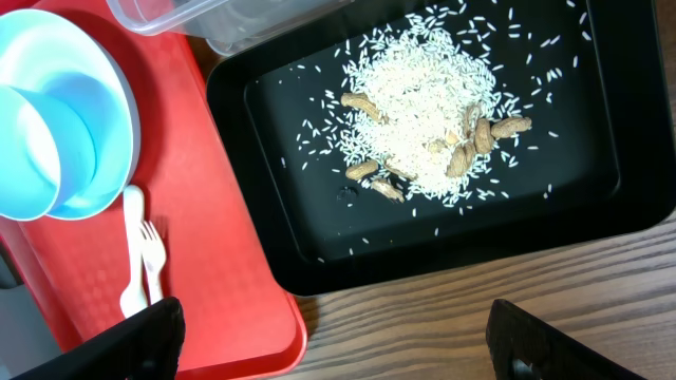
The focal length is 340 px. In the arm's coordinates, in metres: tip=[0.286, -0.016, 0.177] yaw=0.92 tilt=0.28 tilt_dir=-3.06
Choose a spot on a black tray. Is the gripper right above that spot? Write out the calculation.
Black tray: pixel (606, 164)
Where the gripper would land: (380, 184)
Gap right in the image ≈ 0.154 m
Gap up in the image ≈ 0.021 m
Image right, in the arm's axes = (cos(yaw), sin(yaw)) = (cos(0.92), sin(0.92)) = (0.606, 0.796)
Image up, in the arm's axes = (-sin(yaw), cos(yaw)) = (-0.796, 0.606)
Move = gap right × image right + gap up × image up = 0.154 × (0.606, 0.796) + 0.021 × (-0.796, 0.606) = (0.077, 0.135) m
Goal = tip + move = (0.286, -0.016) + (0.077, 0.135) = (0.363, 0.119) m
Length of the move = √(0.077² + 0.135²) = 0.155 m
Lined up (within 0.02 m)? 0.155 ≥ 0.02, so no
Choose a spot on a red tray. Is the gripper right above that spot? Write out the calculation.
Red tray: pixel (247, 334)
Where the gripper would land: (380, 184)
Gap right in the image ≈ -0.125 m
Gap up in the image ≈ -0.156 m
Image right, in the arm's axes = (cos(yaw), sin(yaw)) = (cos(0.92), sin(0.92)) = (0.606, 0.796)
Image up, in the arm's axes = (-sin(yaw), cos(yaw)) = (-0.796, 0.606)
Move = gap right × image right + gap up × image up = -0.125 × (0.606, 0.796) + (-0.156) × (-0.796, 0.606) = (0.048, -0.194) m
Goal = tip + move = (0.286, -0.016) + (0.048, -0.194) = (0.334, -0.210) m
Length of the move = √(0.048² + (-0.194)²) = 0.200 m
Lined up (within 0.02 m)? 0.200 ≥ 0.02, so no
